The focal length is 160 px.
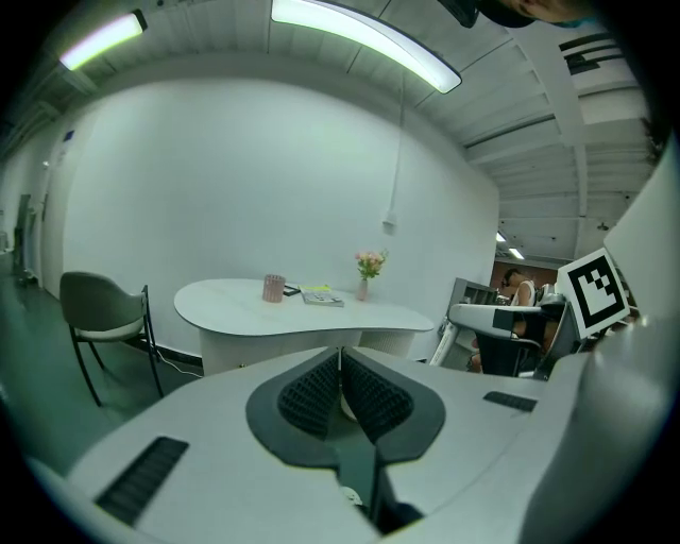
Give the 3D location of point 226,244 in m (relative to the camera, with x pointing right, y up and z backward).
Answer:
(-0.700, 0.161, -0.874)

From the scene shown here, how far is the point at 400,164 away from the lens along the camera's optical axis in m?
1.131

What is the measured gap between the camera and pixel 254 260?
0.938 m

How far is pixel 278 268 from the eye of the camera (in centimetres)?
99.1

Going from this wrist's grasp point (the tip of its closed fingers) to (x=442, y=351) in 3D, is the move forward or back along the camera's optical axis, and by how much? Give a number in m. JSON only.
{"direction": "forward", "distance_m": 0.058}

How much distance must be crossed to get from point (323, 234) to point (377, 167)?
676 mm

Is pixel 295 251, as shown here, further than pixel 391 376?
Yes

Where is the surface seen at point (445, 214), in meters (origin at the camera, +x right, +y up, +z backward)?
(1.031, 0.552, -1.348)

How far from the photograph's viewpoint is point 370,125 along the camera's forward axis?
1009mm

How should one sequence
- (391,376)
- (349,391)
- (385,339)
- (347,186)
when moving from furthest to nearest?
1. (347,186)
2. (385,339)
3. (349,391)
4. (391,376)

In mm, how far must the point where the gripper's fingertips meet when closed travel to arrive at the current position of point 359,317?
629

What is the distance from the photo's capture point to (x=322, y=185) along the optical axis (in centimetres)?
99.0

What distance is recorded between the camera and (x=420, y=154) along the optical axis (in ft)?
3.857

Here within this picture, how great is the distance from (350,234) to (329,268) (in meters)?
0.275

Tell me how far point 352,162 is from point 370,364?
1.256 metres

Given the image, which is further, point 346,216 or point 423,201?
point 423,201

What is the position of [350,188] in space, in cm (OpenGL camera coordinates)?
(7.4, 57.4, -104.7)

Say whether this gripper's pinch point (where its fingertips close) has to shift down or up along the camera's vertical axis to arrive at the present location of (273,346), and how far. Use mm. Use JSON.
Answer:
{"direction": "down", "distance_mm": 222}

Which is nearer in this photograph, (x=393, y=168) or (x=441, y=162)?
(x=393, y=168)

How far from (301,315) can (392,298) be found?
907 mm

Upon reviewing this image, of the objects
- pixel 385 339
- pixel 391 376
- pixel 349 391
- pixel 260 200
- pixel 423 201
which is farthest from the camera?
pixel 423 201

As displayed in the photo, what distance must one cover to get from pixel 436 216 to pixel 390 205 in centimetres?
52.3

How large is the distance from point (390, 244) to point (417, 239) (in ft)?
0.928

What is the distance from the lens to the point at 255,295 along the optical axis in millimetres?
669

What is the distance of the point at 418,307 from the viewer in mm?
1404

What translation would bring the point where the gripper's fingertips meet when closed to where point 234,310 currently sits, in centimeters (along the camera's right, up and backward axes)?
(-37.2, -8.6, -38.0)

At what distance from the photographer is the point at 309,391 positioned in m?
0.073
